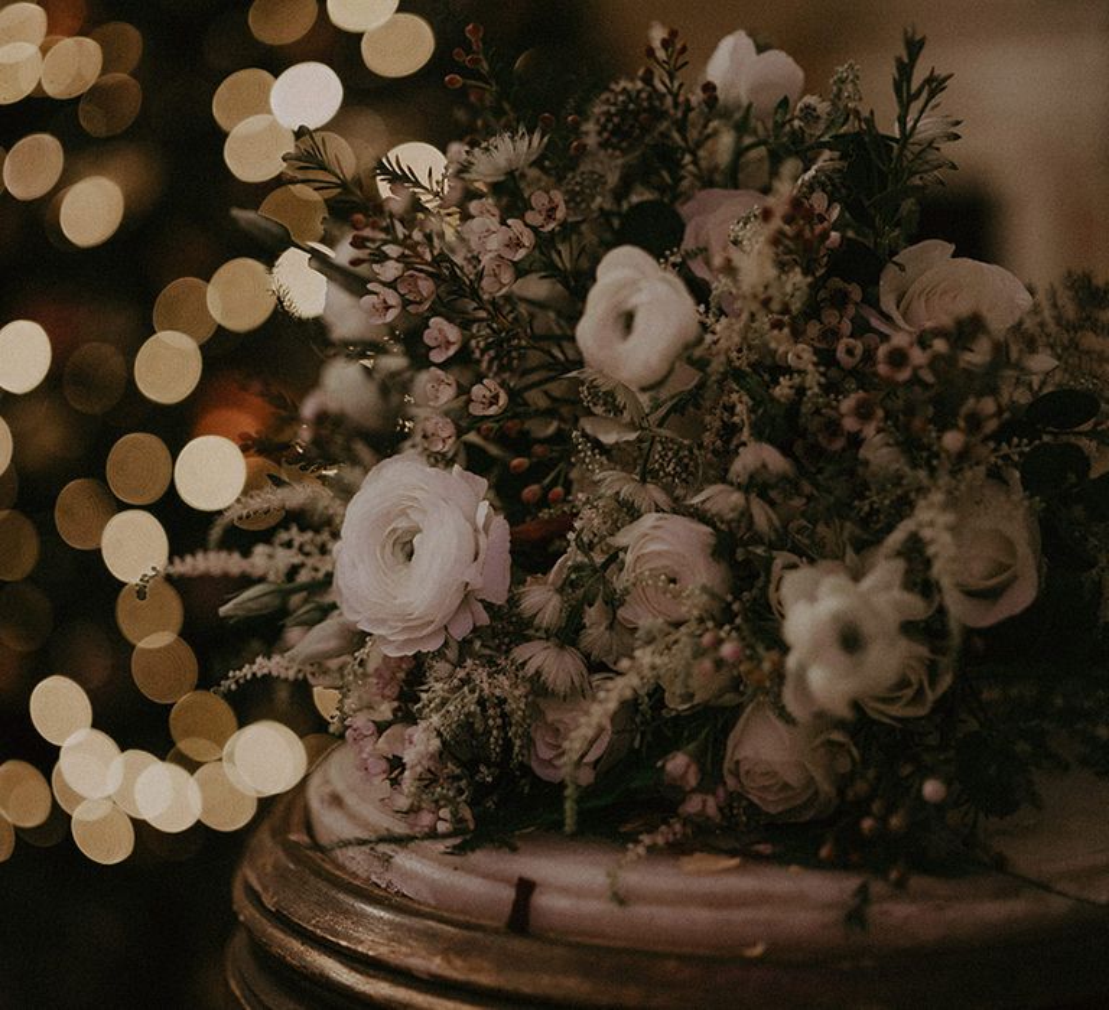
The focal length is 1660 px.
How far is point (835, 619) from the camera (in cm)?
51.4
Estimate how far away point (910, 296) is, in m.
0.580
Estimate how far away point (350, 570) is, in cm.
57.3
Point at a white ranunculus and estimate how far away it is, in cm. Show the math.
Position in the image: (420, 556)
Edges: (406, 654), (432, 466)
Size in the image = sqrt((432 - 406)^2 + (654 - 466)^2) = 190 px
Real size: about 6.5 cm
Depth = focal length * real size / size in the image = 1660 * 6.5 / 190 = 56.8 cm
